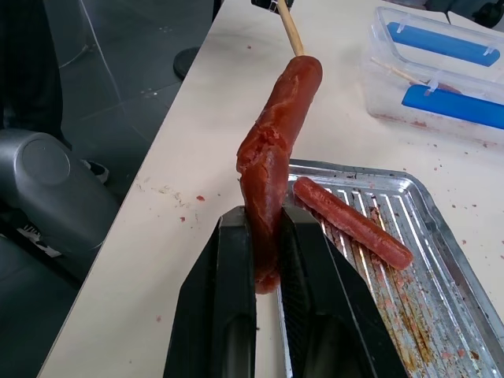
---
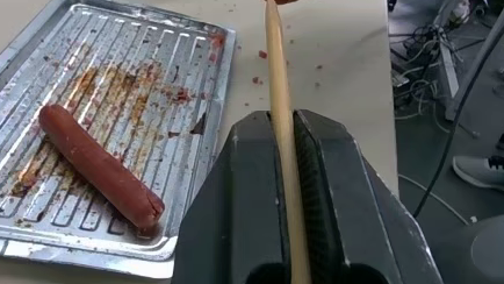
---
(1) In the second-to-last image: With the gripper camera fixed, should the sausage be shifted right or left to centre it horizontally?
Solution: left
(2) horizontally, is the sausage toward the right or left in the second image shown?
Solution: left
